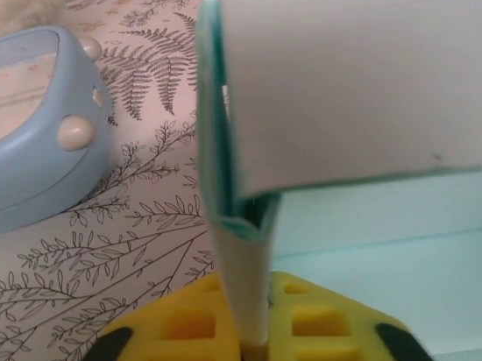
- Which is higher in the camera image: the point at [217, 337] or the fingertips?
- The fingertips are higher in the camera image.
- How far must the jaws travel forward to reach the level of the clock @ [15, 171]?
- The along-axis distance from the fingertips to the clock @ [15, 171] works out to 1.3 in.
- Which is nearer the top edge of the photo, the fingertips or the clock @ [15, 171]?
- The clock @ [15, 171] is closer to the top edge than the fingertips.
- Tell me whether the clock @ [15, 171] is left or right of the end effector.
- To reach the clock @ [15, 171], the hand has to go left.
